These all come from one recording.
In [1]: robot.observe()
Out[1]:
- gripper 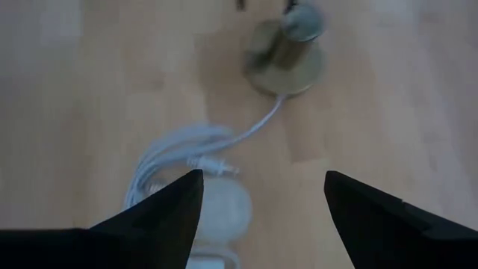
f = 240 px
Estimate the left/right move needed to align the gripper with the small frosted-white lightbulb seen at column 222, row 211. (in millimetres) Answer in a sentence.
Measured sideways from the fingers, the position of the small frosted-white lightbulb seen at column 222, row 211 is 30 mm left.

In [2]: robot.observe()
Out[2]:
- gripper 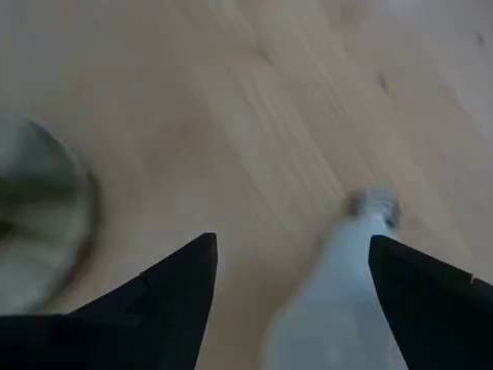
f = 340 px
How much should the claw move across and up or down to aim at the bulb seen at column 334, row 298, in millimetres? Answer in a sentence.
To center the bulb seen at column 334, row 298 on the tool axis, the gripper moves 23 mm right and 46 mm down.

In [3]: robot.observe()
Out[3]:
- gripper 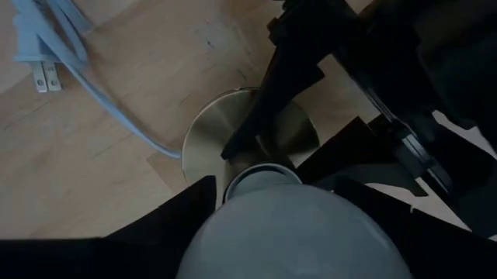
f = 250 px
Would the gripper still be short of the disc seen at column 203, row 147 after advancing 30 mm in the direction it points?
yes

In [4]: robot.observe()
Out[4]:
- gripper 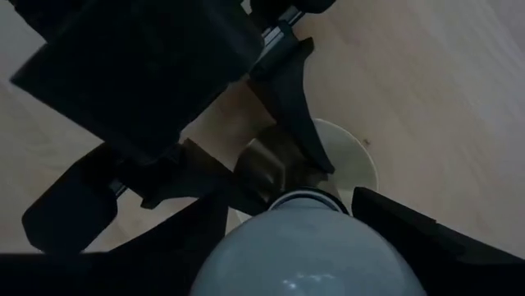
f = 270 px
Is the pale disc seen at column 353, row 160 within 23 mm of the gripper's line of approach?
no

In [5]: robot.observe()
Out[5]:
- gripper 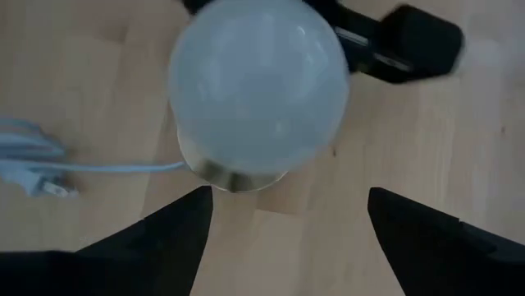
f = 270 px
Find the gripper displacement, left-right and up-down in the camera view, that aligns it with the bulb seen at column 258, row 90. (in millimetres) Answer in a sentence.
The sideways and vertical offset from the gripper's axis to the bulb seen at column 258, row 90 is 13 mm left and 43 mm up.

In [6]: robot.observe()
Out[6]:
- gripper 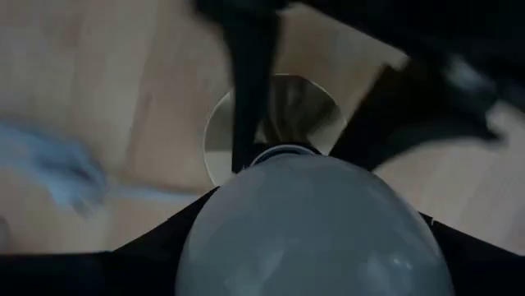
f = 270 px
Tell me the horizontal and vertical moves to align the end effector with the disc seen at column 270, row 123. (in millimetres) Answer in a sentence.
Pointing the fingers straight at the disc seen at column 270, row 123 calls for a shift of 7 mm left and 7 mm up.

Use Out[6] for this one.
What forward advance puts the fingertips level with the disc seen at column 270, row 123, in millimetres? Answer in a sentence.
The disc seen at column 270, row 123 lies ahead of the gripper tips, along the gripper axis, by 83 mm.

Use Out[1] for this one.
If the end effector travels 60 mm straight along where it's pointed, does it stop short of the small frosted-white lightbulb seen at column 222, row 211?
yes

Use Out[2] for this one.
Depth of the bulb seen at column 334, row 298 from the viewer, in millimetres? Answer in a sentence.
The distance from the camera to the bulb seen at column 334, row 298 is 153 mm.

